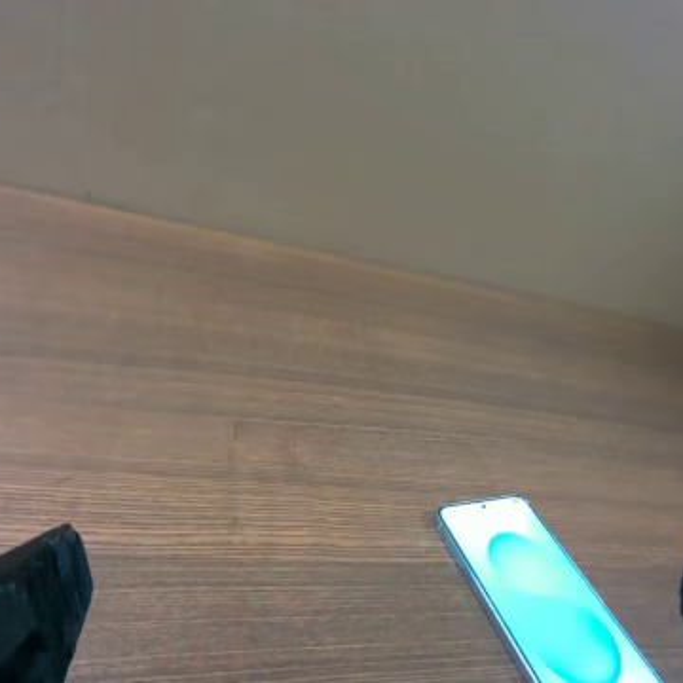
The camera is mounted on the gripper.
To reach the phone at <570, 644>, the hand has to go right.
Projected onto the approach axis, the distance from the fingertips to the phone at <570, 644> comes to 0.140 meters.
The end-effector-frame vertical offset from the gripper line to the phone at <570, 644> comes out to 0.200 meters down.
